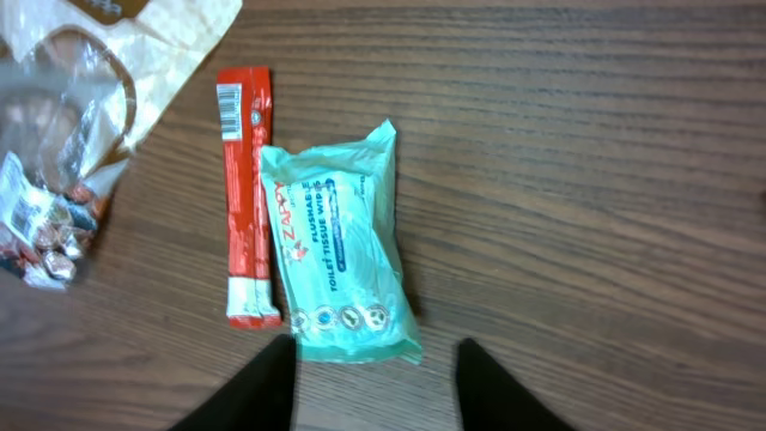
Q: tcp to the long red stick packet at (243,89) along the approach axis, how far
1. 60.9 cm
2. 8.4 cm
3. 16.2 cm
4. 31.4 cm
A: 3
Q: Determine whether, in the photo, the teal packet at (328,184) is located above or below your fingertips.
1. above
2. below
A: 1
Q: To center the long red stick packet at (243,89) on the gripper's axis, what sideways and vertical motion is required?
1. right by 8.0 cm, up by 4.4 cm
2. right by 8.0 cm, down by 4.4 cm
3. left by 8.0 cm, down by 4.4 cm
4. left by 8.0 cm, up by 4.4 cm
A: 4
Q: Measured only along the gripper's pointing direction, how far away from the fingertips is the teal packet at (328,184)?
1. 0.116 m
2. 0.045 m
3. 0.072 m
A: 1
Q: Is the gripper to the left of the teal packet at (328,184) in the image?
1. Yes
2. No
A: 2
